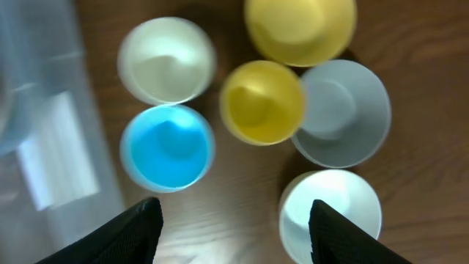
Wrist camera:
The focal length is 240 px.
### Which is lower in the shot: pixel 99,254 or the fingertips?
Pixel 99,254.

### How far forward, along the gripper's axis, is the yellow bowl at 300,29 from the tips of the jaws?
25.6 centimetres.

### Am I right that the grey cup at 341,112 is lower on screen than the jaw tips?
No.

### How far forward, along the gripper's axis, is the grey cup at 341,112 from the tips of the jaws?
22.1 centimetres.

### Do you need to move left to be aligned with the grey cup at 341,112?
No.

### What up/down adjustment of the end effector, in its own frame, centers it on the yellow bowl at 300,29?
6.3 centimetres up.

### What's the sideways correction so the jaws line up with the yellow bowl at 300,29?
8.5 centimetres right.

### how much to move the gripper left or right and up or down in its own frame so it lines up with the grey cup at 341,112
14.1 centimetres right / 3.5 centimetres down.

